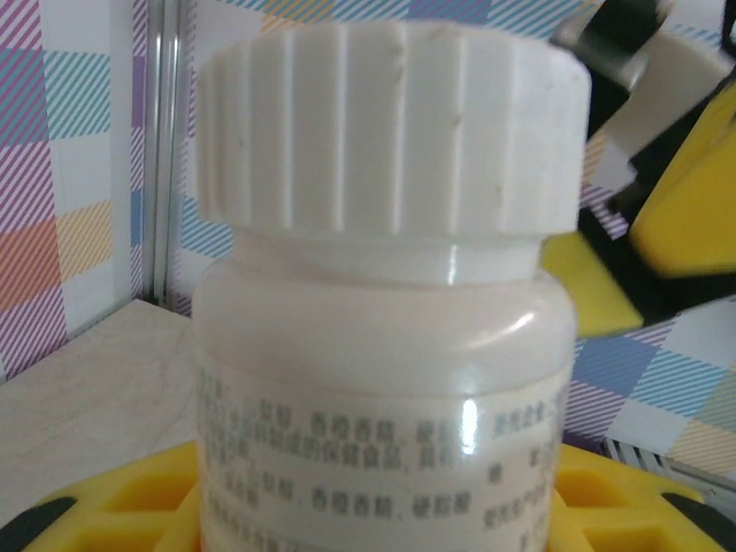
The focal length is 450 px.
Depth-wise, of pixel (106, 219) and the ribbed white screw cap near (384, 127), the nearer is the ribbed white screw cap near (384, 127).
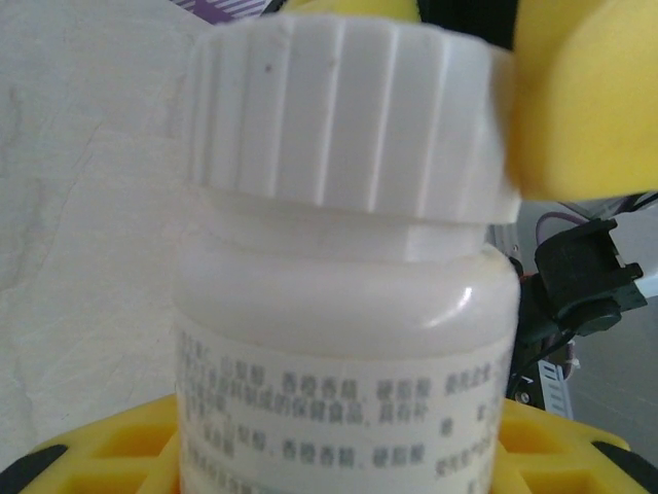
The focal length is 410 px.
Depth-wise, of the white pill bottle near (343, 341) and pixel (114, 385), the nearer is the white pill bottle near (343, 341).
